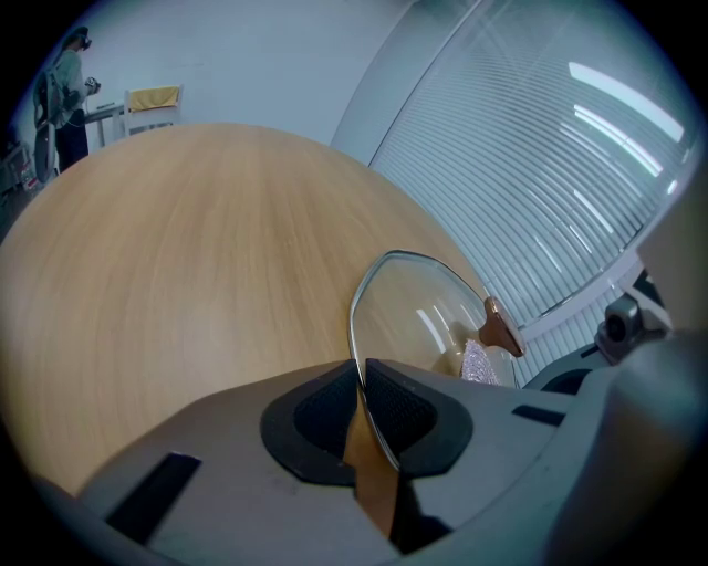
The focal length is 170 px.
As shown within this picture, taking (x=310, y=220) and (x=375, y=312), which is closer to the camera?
(x=375, y=312)

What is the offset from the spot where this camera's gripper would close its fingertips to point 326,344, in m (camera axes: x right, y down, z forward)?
(-0.031, -0.003, 0.015)

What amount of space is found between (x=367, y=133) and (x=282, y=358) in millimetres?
1280

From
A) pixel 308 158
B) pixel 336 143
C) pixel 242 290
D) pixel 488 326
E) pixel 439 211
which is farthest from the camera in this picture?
pixel 336 143

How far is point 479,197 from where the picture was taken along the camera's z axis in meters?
0.40

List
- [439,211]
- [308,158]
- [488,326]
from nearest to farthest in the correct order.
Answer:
[488,326]
[308,158]
[439,211]

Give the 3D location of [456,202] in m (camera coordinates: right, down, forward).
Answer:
(0.324, -0.251, 0.470)

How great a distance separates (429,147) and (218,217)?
0.74 meters

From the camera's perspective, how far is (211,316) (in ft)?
0.31

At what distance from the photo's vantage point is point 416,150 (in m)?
0.59

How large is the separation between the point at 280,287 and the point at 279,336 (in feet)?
0.14

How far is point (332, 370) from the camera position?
0.09 metres

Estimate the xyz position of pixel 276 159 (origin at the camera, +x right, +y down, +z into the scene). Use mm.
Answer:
(-162, -242, 275)

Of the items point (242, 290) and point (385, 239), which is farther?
point (385, 239)

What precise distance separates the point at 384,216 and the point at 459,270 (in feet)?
0.69

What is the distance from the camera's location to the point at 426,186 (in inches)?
22.41

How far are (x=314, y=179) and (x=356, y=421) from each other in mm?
357

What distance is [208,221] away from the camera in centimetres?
13.4

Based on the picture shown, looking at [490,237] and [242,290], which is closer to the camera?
[242,290]

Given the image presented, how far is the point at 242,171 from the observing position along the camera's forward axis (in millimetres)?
206

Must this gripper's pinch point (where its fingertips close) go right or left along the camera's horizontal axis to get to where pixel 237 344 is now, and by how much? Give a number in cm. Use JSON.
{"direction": "left", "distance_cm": 8.9}

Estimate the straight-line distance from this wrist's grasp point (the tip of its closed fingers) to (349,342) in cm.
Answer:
2.7

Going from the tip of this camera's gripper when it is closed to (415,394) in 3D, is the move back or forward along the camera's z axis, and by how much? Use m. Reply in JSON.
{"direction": "back", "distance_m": 0.044}

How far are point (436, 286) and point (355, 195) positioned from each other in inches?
9.23

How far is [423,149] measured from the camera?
55.9cm

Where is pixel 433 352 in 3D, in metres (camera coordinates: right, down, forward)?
(0.084, 0.080, 0.167)

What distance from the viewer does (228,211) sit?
0.501 ft
